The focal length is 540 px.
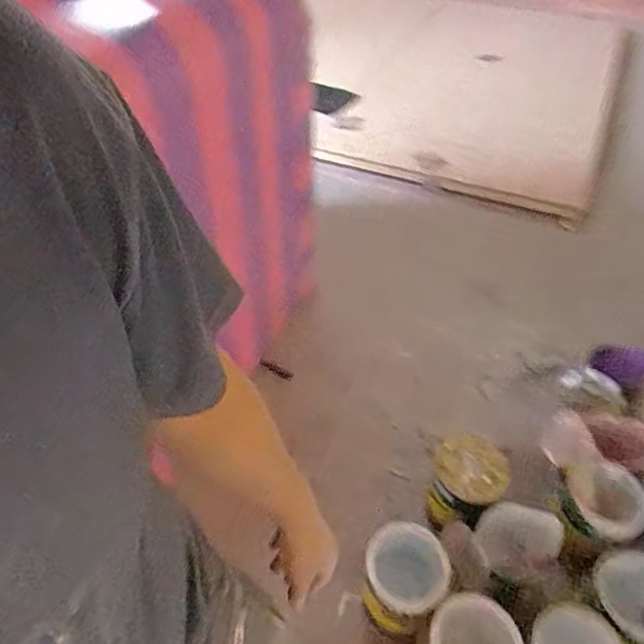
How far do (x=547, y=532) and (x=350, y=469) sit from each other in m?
0.54

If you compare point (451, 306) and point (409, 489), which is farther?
point (451, 306)

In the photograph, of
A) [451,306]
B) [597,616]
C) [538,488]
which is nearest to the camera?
[597,616]

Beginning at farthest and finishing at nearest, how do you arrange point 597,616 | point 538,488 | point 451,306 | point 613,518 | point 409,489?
point 451,306 > point 409,489 > point 538,488 > point 613,518 > point 597,616

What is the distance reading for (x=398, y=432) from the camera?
1588 millimetres

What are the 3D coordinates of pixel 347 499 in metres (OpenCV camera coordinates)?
(0.068, 0.475, 1.466)

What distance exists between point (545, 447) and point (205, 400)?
1214mm

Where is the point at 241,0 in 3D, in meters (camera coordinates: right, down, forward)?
(-0.198, -0.789, 1.315)

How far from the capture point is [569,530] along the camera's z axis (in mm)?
1220

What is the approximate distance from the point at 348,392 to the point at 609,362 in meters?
0.83

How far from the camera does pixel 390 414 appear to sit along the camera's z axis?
163.5 centimetres

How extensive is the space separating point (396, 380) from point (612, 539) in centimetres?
74.3

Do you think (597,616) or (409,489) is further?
(409,489)

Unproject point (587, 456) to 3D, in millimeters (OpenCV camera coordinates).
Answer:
(615, 311, 1260)

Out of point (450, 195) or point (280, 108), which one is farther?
point (450, 195)

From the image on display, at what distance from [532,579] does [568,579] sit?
0.228 ft

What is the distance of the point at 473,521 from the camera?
1.20 m

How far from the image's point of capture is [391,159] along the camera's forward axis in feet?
8.57

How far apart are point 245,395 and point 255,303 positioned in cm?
137.8

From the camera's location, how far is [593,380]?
1530mm

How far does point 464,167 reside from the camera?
2467 millimetres

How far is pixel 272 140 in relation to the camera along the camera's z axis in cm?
177.6

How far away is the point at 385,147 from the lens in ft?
8.71
